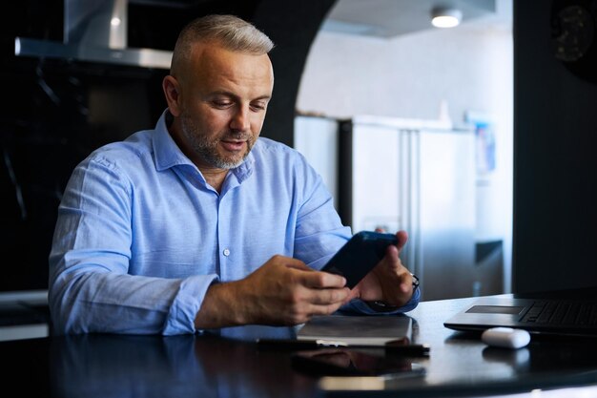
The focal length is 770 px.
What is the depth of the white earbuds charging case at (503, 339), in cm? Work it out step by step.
Opposite edges: (481, 335), (530, 340)
True size ≈ 8.2 cm
Size in pixels = √((530 - 481)² + (340 - 335)²) = 49 px
Depth = focal length × true size / size in pixels = 770 × 8.2 / 49 = 128.9 cm
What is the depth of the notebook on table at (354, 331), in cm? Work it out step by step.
Opposite edges: (297, 331), (412, 331)
True size ≈ 19.9 cm
Size in pixels = 412 - 297 = 115 px
Depth = focal length × true size / size in pixels = 770 × 19.9 / 115 = 133.2 cm
